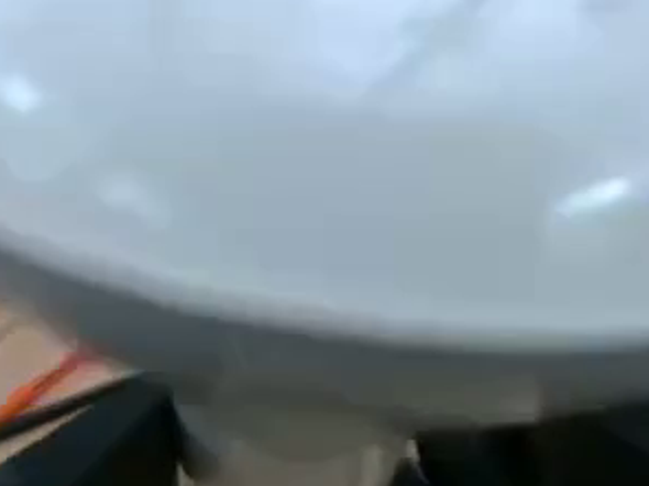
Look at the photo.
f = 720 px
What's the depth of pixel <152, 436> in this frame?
88 millimetres.

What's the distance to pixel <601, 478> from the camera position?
87 millimetres.

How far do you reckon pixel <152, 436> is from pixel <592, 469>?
55 millimetres.

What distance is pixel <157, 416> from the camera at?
91 millimetres.

